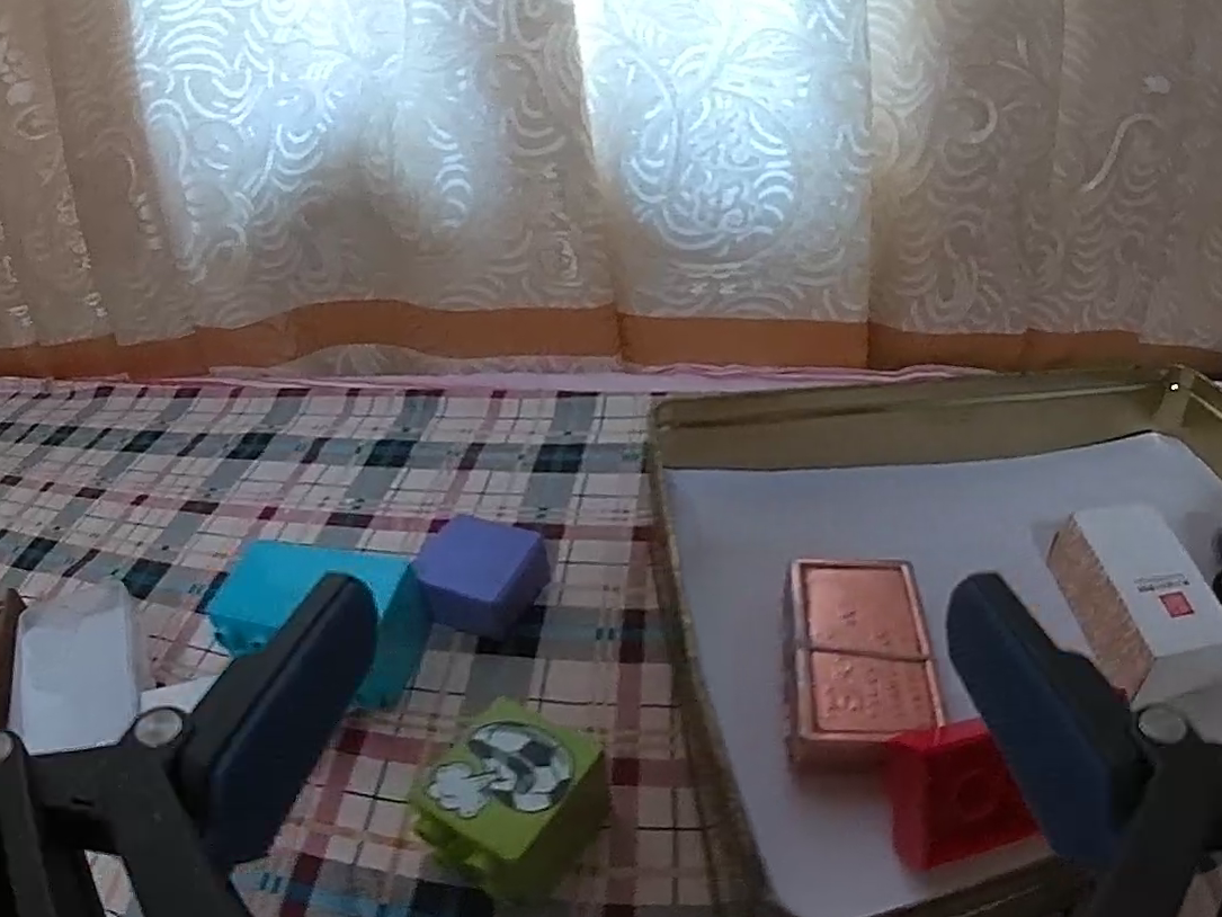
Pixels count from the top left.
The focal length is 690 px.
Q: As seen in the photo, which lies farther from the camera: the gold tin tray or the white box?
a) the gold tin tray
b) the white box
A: a
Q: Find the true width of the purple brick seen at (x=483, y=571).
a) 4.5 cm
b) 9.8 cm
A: a
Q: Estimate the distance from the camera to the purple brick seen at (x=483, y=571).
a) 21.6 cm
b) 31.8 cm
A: a
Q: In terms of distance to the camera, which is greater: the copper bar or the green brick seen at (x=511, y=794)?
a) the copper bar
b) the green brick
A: a
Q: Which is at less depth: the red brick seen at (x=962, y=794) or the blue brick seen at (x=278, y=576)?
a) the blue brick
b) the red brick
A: b
